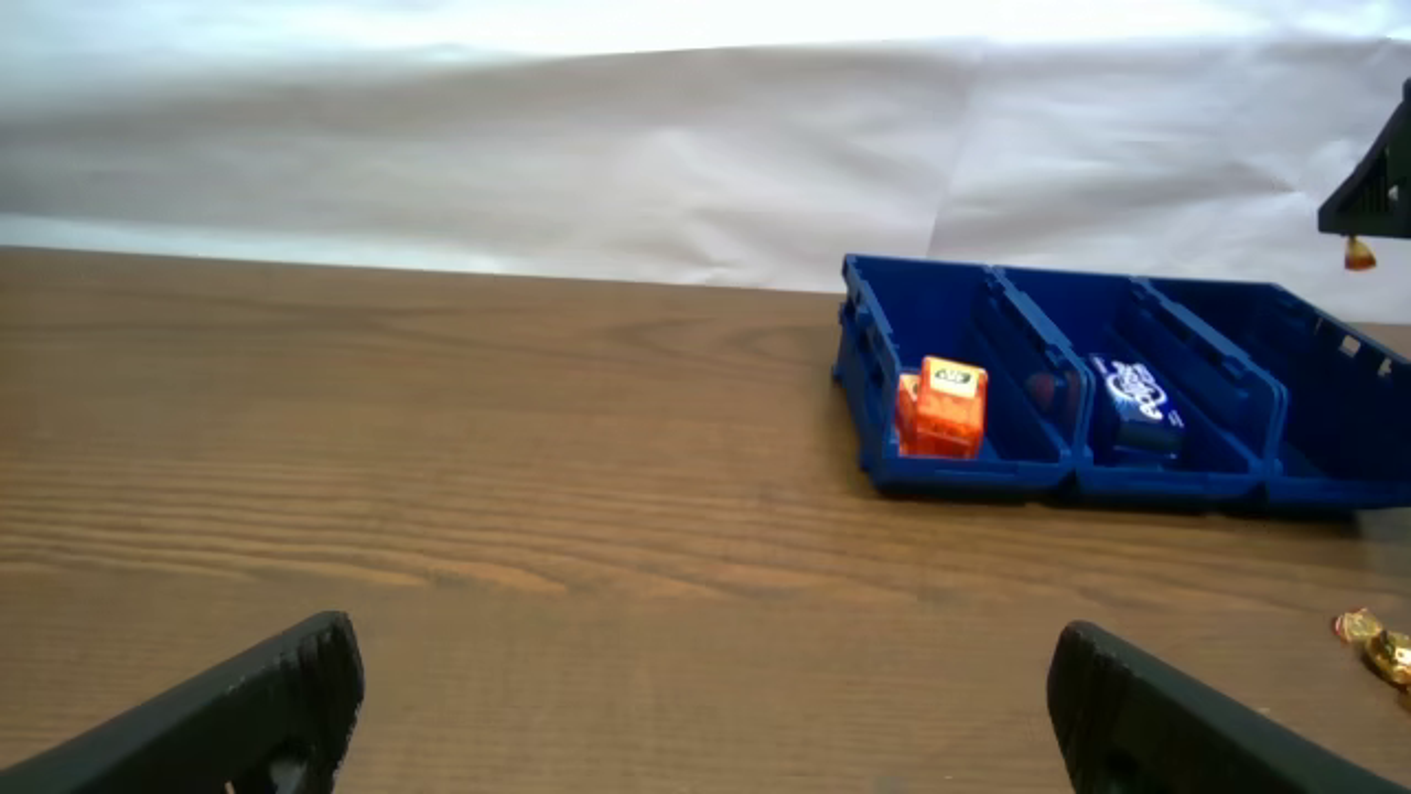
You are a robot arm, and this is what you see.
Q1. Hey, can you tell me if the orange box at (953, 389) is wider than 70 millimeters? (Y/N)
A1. N

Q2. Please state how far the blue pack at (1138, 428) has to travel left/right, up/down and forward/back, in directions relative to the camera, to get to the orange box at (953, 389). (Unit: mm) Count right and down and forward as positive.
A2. -99, -22, +10

